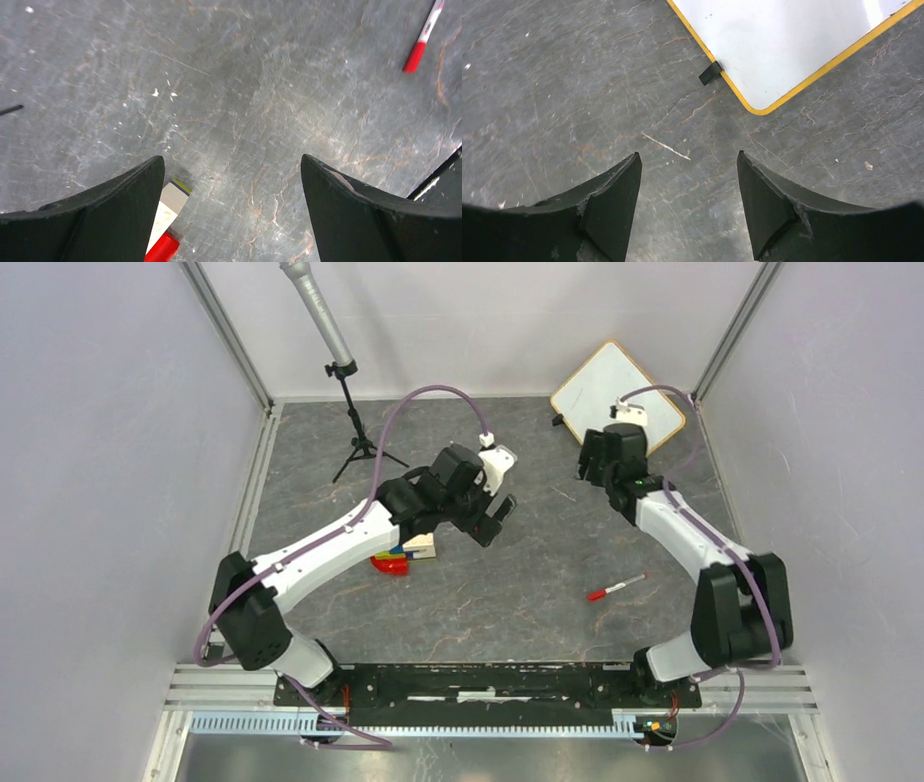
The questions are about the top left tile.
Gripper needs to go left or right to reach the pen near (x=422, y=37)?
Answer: Right, as far as I can tell.
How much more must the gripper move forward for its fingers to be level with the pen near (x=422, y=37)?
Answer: That'd be 204mm.
